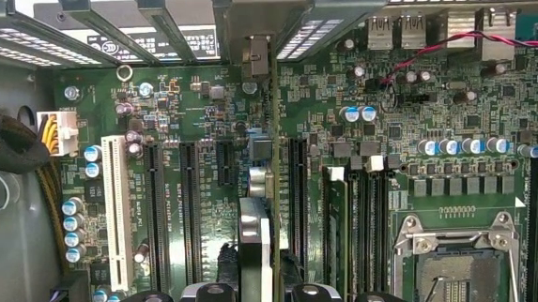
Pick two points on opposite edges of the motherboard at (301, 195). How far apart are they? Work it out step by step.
Physical size ≈ 27.4 cm
Opposite edges: (64, 193), (530, 198)
Apparent size = √((530 − 64)² + (198 − 193)²) = 466 px
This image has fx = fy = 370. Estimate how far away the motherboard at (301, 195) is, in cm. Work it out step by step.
Depth = focal length × physical size / apparent size = 370 × 27.4 / 466 = 21.8 cm
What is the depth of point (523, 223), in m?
0.219
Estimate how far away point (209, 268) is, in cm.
21.6
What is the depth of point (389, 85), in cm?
21.0
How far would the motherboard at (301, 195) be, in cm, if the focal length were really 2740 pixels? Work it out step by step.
Depth = focal length × physical size / apparent size = 2740 × 27.4 / 466 = 161.1 cm
